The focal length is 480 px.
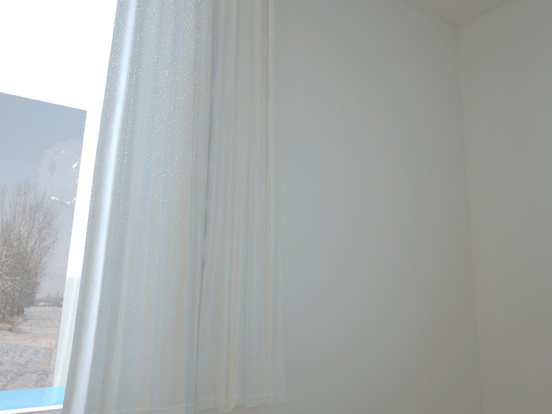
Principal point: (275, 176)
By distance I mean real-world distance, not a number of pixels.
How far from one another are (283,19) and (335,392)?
1.70 m

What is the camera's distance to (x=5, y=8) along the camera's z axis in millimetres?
1672

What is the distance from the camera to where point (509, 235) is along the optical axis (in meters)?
2.58

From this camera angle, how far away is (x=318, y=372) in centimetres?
202

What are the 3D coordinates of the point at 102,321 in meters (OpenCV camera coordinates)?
(-0.54, 0.45, 1.49)

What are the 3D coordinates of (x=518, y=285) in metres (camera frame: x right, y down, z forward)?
(1.27, 0.57, 2.50)

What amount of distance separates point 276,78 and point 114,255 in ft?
3.32

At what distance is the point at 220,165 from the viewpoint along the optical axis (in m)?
1.85

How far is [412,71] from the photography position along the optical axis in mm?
2741

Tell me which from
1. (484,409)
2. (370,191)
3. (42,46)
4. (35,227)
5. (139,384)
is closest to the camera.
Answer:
(139,384)

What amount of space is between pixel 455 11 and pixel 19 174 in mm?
2554

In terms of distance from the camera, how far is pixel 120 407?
1.45 m

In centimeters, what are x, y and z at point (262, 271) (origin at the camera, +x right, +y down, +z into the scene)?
(-5, 37, 188)

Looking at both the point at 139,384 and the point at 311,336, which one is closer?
the point at 139,384

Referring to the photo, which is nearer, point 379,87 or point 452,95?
point 379,87

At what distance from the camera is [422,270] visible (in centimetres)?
249

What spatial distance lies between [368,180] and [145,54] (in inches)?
48.3

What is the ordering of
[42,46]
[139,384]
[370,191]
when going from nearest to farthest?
[139,384]
[42,46]
[370,191]

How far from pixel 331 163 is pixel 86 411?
141cm

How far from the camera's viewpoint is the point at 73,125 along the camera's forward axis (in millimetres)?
1730

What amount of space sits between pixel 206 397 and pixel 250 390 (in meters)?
0.18

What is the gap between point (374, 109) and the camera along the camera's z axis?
2506mm
